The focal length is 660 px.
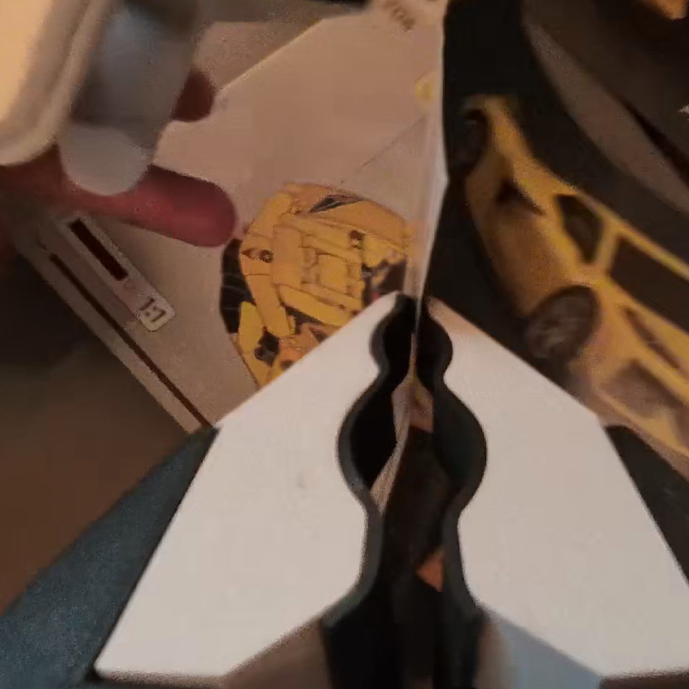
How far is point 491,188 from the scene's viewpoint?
20.1 cm

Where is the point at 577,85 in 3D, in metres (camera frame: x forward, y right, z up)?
(0.264, 0.097, 0.106)

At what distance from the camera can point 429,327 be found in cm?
12.1

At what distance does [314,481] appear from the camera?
0.086m

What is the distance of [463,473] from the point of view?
0.100 metres

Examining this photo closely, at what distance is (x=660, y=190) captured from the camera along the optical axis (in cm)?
25.7

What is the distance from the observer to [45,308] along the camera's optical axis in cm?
23.5

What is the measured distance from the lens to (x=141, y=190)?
0.551 ft

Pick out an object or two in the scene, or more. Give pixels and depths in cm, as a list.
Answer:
- instruction booklet (315,131): 24.9 cm
- yellow car (654,309): 22.4 cm

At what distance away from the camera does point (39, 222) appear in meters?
0.236
